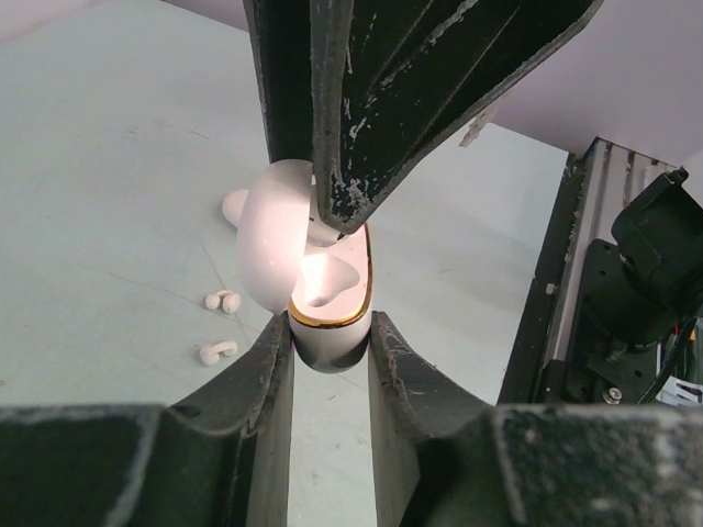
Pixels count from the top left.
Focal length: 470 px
1. Is it the case that the surface at 198,242 is closer to the camera than the surface at 625,118?
yes
2. I'd like the distance from the camera to the surface at 510,137.
61.3 centimetres
3. For this image, determine the depth of the surface at 140,155.
49.3 centimetres
4. checking depth order, the surface at 87,289 or the surface at 293,210 nearer the camera?
the surface at 293,210
5. how far away is the surface at 293,210 from the surface at 87,289
32.7 centimetres
6. What's the distance to the surface at 41,324 from the camera position?
35.4 centimetres
7. Next, the distance between the surface at 198,242 and the surface at 625,118.
54.9 centimetres
8. So how far is the surface at 140,155 from the surface at 41,324?
21.3 centimetres
